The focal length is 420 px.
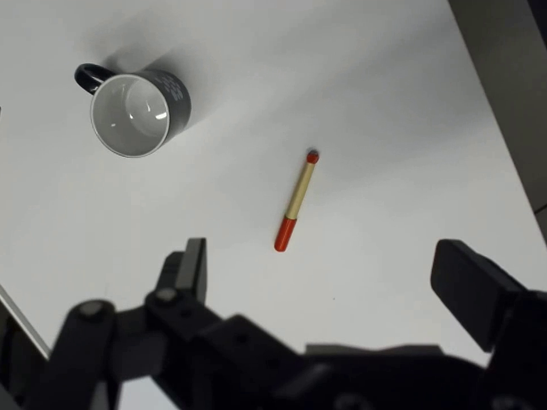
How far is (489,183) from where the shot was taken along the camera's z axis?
1.679 feet

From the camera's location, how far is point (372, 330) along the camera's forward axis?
22.90 inches

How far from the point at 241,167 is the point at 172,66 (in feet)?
0.47

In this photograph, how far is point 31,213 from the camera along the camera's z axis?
1.814 ft

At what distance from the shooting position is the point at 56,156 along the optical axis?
0.53 meters

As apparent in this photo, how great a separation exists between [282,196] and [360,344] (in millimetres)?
240

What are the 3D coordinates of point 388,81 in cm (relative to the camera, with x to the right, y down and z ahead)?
(12.8, -13.8, 47.9)

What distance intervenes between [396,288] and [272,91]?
0.30 metres

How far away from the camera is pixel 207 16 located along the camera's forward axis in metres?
0.46

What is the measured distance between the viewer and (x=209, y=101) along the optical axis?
494mm

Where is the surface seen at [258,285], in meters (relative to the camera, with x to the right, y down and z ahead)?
(-0.020, 0.110, 0.570)

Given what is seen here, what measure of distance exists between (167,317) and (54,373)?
0.03 metres

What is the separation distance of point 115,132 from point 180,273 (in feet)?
1.18

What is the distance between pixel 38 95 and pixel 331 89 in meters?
0.36

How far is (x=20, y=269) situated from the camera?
1.907ft

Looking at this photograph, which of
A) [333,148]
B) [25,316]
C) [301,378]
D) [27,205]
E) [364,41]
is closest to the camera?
[301,378]

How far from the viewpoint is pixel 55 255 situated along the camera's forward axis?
0.57 m

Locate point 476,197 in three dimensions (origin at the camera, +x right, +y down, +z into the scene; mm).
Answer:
(239, -8, 518)

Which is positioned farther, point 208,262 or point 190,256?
point 208,262

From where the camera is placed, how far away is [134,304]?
589 millimetres

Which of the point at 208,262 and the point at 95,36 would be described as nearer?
the point at 95,36

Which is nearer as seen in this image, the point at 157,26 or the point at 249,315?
the point at 157,26

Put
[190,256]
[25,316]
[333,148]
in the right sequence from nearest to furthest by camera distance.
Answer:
[190,256], [333,148], [25,316]
